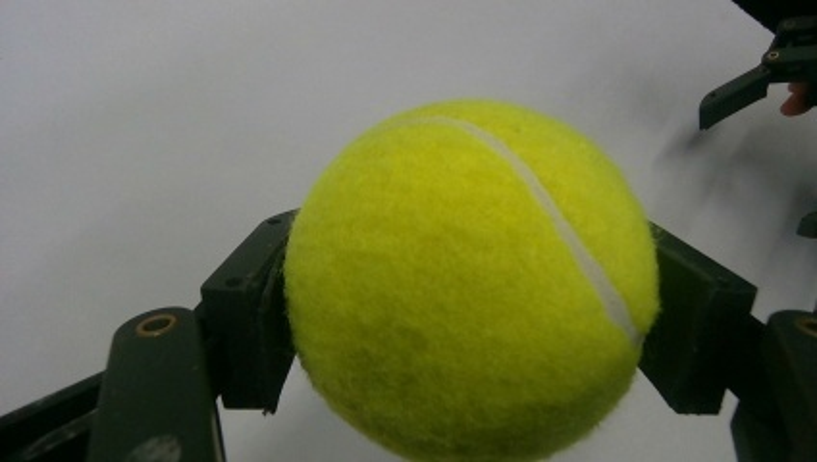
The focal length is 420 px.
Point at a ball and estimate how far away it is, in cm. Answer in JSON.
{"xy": [473, 270], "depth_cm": 4.5}
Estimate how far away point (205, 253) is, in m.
0.186
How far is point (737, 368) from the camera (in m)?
0.072
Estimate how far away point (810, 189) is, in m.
0.309
